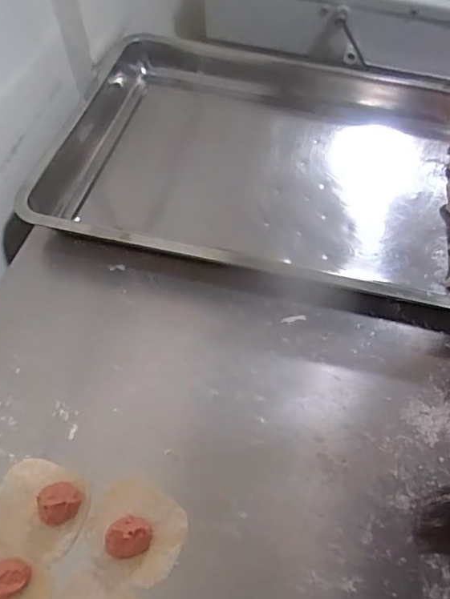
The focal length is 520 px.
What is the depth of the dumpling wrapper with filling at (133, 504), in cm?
44.9
